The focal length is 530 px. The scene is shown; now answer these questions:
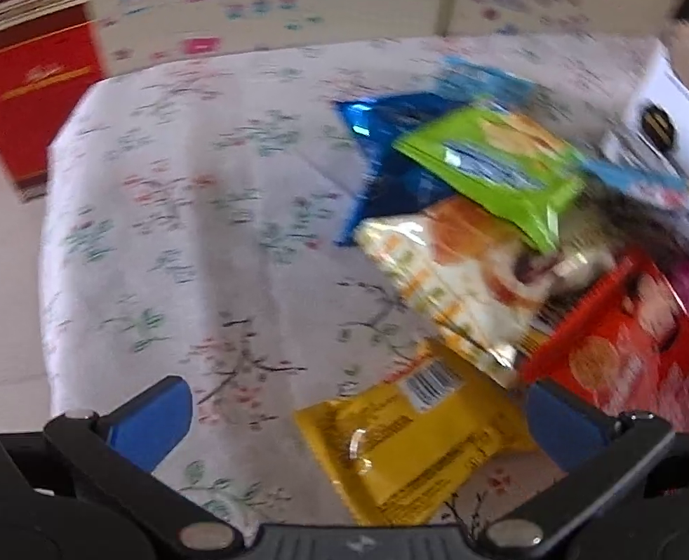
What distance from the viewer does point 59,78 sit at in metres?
0.485

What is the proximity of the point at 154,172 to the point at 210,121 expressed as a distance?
5.3 centimetres

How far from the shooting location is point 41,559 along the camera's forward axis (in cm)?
5.0

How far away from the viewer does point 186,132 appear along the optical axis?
0.299m

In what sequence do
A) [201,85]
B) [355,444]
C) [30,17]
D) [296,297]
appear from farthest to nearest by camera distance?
[30,17]
[201,85]
[296,297]
[355,444]

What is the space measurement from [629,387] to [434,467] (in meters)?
0.084

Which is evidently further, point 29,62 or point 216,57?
point 29,62

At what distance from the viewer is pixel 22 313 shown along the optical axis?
52.3 cm

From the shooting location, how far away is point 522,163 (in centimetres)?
19.4

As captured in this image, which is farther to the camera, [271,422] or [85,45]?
[85,45]

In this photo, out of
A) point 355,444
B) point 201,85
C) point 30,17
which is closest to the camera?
point 355,444

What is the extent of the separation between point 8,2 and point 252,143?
0.356 meters

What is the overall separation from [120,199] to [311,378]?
148mm

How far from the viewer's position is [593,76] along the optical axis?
14.41 inches

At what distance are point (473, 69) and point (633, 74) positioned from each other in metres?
0.170

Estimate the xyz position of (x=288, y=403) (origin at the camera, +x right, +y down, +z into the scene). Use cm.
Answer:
(-2.3, 5.1, 21.1)

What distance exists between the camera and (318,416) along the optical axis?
19.5 centimetres

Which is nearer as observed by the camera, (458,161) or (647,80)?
(458,161)

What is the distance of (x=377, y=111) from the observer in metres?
0.238

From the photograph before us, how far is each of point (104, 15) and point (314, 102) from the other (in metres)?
0.160

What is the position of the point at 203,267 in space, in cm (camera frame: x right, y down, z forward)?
(-6.8, -0.6, 24.4)

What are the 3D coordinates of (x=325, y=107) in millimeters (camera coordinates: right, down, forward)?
(-12, -110, 321)

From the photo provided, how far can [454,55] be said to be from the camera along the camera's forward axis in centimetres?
36.6
